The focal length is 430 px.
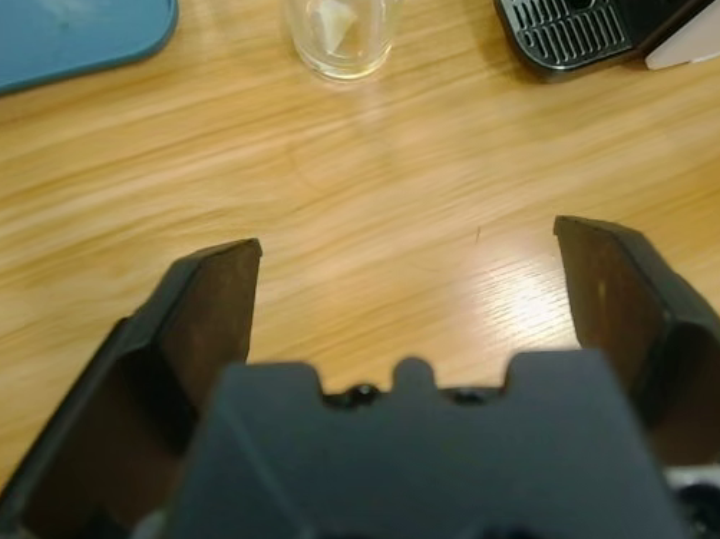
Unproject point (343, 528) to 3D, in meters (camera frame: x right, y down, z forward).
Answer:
(-0.002, 0.026, 0.042)

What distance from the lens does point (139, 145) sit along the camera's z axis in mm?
269

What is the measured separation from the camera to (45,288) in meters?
0.262

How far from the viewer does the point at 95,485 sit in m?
0.068

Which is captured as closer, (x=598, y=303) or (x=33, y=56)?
(x=598, y=303)

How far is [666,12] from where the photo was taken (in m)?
0.229

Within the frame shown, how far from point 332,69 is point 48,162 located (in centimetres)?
17.6

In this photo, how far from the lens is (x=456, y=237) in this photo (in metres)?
0.271

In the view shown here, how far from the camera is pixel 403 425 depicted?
1.98 inches

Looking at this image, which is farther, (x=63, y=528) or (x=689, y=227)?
(x=689, y=227)

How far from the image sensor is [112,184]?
0.267 metres

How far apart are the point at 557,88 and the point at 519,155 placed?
55 millimetres

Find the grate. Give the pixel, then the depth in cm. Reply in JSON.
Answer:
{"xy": [564, 3], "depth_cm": 25.9}

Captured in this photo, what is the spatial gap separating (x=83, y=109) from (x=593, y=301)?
29.8 cm

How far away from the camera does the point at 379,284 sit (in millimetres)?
268

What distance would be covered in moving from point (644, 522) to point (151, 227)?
278mm

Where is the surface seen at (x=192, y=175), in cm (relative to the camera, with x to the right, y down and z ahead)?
(-10.0, -5.7, 26.9)

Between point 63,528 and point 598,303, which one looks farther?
point 598,303
